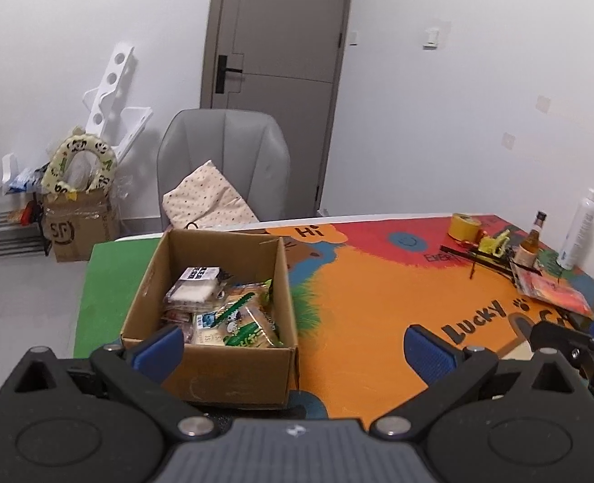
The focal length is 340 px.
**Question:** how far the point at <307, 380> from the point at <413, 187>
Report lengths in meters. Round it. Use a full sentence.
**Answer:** The Euclidean distance from the point at <307, 380> to the point at <413, 187> measures 1.3 m.

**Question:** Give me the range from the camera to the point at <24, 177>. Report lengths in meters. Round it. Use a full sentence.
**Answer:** The distance between the camera and the point at <24, 177> comes out to 1.4 m.

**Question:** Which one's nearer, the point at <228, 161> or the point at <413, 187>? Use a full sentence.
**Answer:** For the point at <228, 161> versus the point at <413, 187>, closer to the camera is the point at <228, 161>.

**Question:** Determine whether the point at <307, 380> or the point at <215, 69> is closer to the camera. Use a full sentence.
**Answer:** Between the point at <307, 380> and the point at <215, 69>, the lens is nearest to the point at <307, 380>.

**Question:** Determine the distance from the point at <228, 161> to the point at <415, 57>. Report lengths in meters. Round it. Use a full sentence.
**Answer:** In the real scene, the point at <228, 161> and the point at <415, 57> are separated by 1.0 m, point to point.

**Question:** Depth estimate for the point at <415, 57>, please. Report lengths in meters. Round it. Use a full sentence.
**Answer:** Relative to the camera, the point at <415, 57> sits at a depth of 1.4 m.

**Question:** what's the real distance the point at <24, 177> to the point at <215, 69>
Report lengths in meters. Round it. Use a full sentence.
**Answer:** As the crow flies, the point at <24, 177> to the point at <215, 69> is 1.3 m.

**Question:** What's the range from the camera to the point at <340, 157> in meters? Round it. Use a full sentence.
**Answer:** From the viewpoint of this photo, the point at <340, 157> is 2.1 m away.

